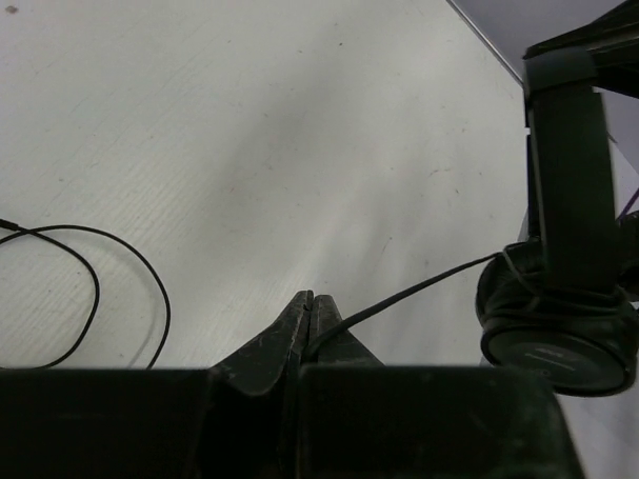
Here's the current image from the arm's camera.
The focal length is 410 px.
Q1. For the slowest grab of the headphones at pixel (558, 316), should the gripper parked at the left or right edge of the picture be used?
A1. left

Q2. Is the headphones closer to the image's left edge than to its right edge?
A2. no

